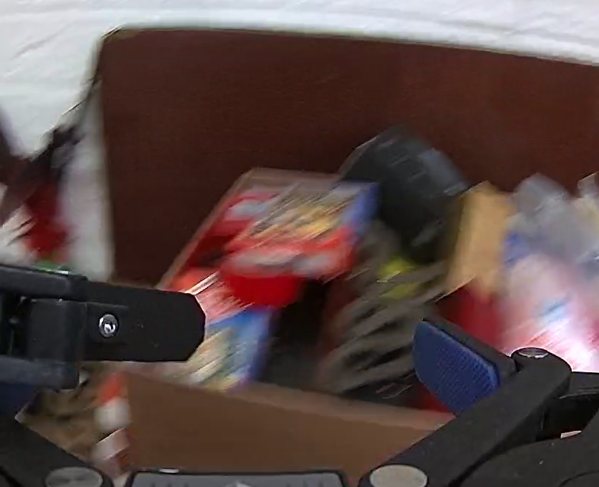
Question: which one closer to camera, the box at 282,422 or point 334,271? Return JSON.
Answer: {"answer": "box at 282,422"}

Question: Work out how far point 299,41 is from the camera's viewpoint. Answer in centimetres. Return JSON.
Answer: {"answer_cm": 42.9}

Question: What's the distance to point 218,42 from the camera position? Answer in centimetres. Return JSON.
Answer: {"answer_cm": 43.7}

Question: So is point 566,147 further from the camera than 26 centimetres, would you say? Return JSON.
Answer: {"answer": true}

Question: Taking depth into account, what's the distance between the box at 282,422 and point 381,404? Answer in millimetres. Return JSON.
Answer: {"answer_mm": 48}

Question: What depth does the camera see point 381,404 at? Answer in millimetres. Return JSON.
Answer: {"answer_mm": 254}

